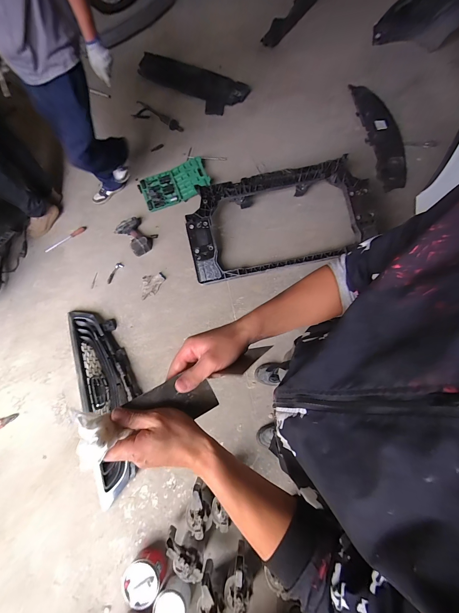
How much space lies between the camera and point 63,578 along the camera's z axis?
113.2 centimetres

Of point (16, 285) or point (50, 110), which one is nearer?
point (50, 110)

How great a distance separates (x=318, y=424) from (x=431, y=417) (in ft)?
0.406

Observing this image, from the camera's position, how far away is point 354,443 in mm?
251

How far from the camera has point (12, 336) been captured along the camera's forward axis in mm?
1541

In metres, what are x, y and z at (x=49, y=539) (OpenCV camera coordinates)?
(-0.817, 1.058, 1.171)

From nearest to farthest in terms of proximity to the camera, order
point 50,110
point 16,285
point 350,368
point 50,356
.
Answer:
point 350,368, point 50,110, point 50,356, point 16,285

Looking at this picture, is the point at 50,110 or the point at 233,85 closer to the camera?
the point at 50,110

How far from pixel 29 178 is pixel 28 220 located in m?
0.268

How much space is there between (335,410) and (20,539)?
5.540 feet

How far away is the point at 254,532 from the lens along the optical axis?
295 millimetres

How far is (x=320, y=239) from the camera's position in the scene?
5.075 feet

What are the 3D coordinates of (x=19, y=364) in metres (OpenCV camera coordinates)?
(-1.204, 0.330, 1.481)

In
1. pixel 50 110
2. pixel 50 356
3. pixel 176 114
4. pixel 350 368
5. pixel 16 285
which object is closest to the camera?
pixel 350 368

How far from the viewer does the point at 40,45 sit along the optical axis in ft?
3.272

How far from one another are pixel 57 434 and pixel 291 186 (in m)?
1.925

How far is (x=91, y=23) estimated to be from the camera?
1041 mm

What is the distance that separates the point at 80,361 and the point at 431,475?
1544 millimetres

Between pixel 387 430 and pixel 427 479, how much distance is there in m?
0.039

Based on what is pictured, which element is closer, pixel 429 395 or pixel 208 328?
pixel 429 395

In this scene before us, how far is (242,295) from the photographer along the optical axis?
5.102 ft

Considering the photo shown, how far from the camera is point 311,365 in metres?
0.328

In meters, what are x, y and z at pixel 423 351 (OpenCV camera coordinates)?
(0.157, 0.037, 0.209)
